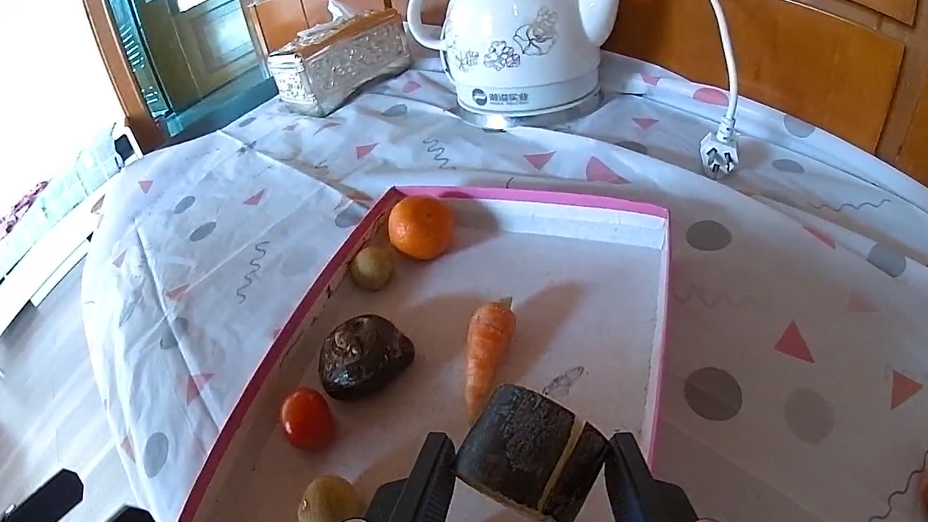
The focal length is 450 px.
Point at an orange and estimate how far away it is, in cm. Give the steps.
Pixel: (422, 227)
Opposite edges: (387, 226), (453, 230)
Apparent size = √((453 - 387)² + (230 - 226)²) = 66 px
Physical size ≈ 4.0 cm
Distance = focal length × physical size / apparent size = 450 × 4.0 / 66 = 27.3 cm
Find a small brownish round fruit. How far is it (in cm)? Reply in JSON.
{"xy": [372, 269], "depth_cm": 25.3}
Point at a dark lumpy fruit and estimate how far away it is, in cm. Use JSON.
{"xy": [364, 357], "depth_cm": 20.1}
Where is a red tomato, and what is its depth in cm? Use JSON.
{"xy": [306, 418], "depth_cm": 18.4}
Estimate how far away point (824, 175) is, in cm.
31.4
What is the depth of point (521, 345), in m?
0.230
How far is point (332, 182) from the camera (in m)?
0.365
